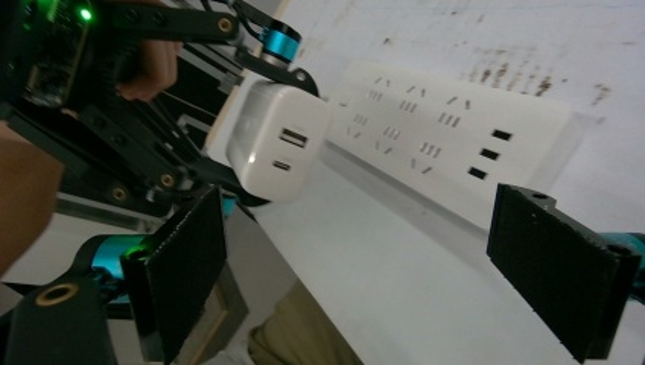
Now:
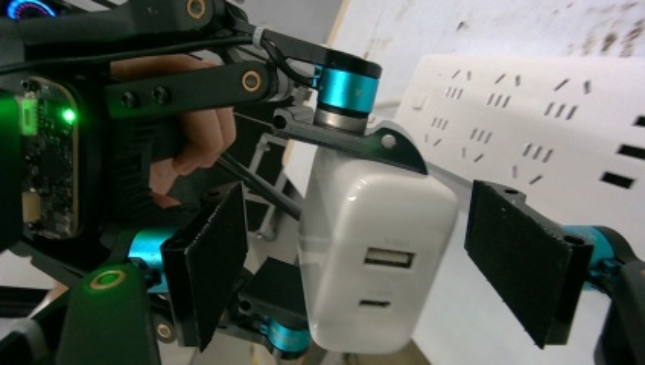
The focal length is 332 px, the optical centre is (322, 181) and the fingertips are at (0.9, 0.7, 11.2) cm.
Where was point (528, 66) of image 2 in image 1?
[431, 83]
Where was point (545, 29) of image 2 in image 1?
[447, 57]
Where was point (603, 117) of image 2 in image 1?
[474, 128]
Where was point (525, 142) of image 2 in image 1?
[423, 141]
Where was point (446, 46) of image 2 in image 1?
[373, 56]
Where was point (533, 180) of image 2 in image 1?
[424, 170]
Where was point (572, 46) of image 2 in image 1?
[463, 74]
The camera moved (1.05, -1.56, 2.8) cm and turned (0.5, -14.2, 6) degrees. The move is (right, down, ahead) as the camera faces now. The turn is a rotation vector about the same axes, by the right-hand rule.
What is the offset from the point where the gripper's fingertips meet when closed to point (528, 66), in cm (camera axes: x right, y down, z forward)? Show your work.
Same point in image 1: (431, 83)
Lens distortion: small
With the camera's turn undone = (431, 83) rotated by (-0.5, 14.2, -6) degrees = (519, 58)
Parallax in x = 519 − 528 = -9 px, too small to triangulate
Estimated depth ≈ 20.5 cm
Right of the camera ≈ 12.9 cm
Down from the camera ≈ -7.2 cm
From the fingertips = (right, down, depth) − fingertips = (12.9, -7.2, 20.5) − (0.9, 0.7, 11.2) = (12.0, -7.9, 9.3) cm
Would the fingertips close on that exact spot? no
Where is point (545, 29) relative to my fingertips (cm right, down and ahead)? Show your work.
Same point in image 1: (447, 57)
Lens distortion: small
With the camera's turn undone = (447, 57) rotated by (-0.5, 14.2, -6) degrees = (536, 25)
Parallax in x = 536 − 545 = -9 px, too small to triangulate
Estimated depth ≈ 23.2 cm
Right of the camera ≈ 15.8 cm
Down from the camera ≈ -10.8 cm
From the fingertips = (right, down, depth) − fingertips = (15.8, -10.8, 23.2) − (0.9, 0.7, 11.2) = (14.9, -11.5, 12.0) cm
Would the fingertips close on that exact spot? no
